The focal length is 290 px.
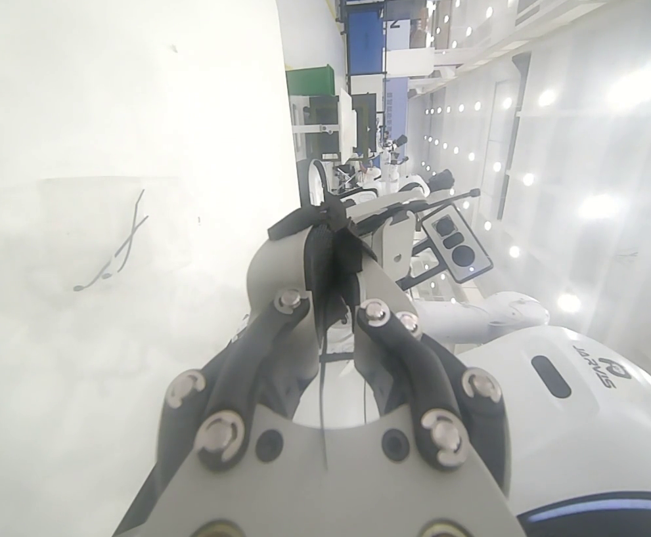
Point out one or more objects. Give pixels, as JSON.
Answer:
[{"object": "black zip tie", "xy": [334, 216]}]

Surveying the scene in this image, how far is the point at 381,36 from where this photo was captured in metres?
4.944

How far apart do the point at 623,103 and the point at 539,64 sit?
176.3 centimetres

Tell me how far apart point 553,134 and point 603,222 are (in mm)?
1689

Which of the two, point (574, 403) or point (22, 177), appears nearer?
point (22, 177)

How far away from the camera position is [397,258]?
0.175 m

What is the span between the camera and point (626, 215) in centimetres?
362.0

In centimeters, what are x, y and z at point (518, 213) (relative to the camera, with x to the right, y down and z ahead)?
(372.6, -109.3, 533.1)

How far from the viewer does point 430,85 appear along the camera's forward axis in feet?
19.634

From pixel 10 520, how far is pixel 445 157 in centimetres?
736.8

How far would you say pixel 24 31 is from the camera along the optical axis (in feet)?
0.652

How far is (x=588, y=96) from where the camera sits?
3.862 metres

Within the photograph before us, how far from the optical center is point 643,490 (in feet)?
1.017

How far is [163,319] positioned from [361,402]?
299 mm

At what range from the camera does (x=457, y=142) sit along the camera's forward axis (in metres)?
6.243

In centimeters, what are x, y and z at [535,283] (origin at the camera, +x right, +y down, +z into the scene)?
(379.6, 23.2, 513.4)

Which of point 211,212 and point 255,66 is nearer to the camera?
point 211,212

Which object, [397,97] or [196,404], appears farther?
[397,97]
